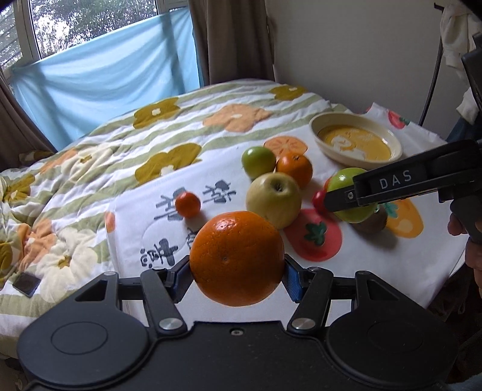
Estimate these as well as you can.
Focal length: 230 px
In a depth visualization where nearer surfaces are drawn brighter, which would appear darker, the green apple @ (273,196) or the small orange @ (236,257)?
=> the green apple
Would the yellow bowl @ (350,156) be right of centre in a horizontally flipped copy of this image?
=> no
If the green apple is ranked as more distant from the camera than the small orange @ (236,257), is that ranking correct or wrong?
=> correct
